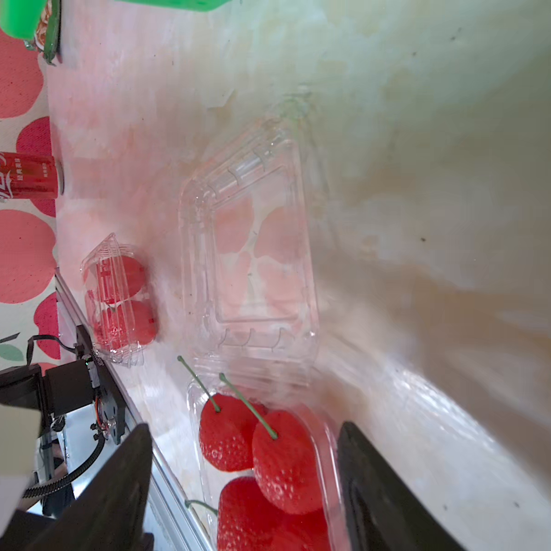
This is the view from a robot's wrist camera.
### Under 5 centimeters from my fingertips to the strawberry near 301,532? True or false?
False.

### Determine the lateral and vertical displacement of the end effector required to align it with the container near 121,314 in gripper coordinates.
The alignment correction needed for the container near 121,314 in the gripper's own frame is 4.0 inches left and 2.4 inches down.

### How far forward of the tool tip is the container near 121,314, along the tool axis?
Approximately 6.2 inches.

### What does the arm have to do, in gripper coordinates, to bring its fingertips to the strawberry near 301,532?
Move the gripper 1.0 inches right, 2.3 inches down and 0.2 inches forward.

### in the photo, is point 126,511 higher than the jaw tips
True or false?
False.

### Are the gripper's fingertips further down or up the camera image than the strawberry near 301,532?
In the camera image, the gripper's fingertips appear further up.

